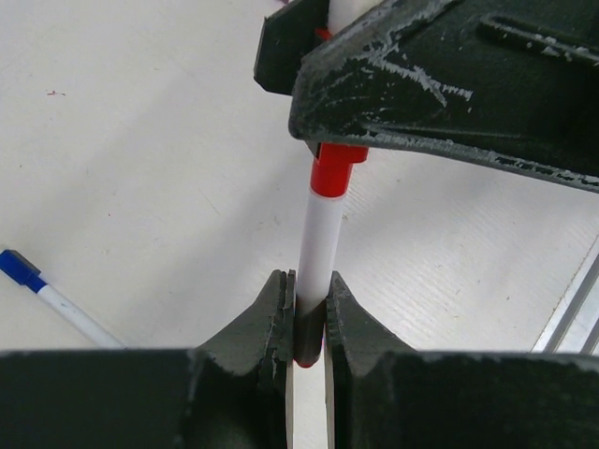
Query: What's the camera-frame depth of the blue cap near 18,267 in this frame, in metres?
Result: 0.262 m
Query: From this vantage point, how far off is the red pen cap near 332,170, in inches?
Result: 3.5 in
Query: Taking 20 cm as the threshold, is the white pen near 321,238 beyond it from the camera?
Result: No
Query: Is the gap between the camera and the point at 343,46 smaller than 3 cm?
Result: No
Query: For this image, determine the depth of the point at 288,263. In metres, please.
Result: 0.301 m
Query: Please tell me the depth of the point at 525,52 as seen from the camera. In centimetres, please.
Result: 7.0 cm
